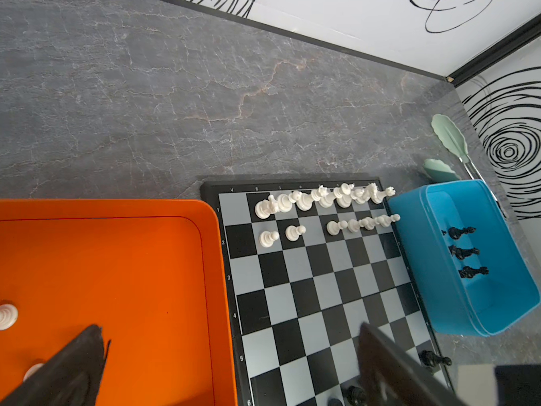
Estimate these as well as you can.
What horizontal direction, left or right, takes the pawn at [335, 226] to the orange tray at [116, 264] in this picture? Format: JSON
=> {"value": "left"}
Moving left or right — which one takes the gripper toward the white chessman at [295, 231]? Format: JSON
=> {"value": "right"}
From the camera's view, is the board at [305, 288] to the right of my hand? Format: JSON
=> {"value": true}
